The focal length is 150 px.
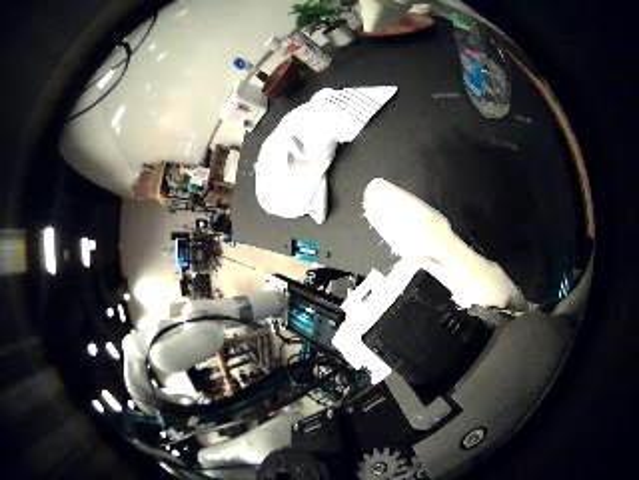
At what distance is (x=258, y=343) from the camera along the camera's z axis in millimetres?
2220

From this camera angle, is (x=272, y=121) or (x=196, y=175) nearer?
(x=272, y=121)

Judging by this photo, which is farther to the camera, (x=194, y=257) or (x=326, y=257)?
(x=194, y=257)

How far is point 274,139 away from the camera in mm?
330

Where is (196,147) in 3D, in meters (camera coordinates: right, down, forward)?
(-1.317, -0.983, 1.208)

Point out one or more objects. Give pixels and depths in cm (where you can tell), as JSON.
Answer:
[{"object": "plant", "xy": [320, 15]}, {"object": "crumpled white cloth", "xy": [304, 159], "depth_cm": 27.7}]

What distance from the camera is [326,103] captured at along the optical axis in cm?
25.4

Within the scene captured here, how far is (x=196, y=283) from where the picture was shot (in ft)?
13.90

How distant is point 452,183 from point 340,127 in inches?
9.13

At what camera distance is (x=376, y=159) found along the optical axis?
0.772 ft

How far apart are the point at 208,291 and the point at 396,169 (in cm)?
617.7

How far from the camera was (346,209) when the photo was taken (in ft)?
0.90

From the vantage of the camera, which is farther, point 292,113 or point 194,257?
point 194,257

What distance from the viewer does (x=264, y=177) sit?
1.221ft

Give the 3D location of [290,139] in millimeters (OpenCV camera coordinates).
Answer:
(-52, -191, 263)

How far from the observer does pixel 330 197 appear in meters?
0.30

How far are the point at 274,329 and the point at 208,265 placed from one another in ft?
16.02

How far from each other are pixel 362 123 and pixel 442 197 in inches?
7.84
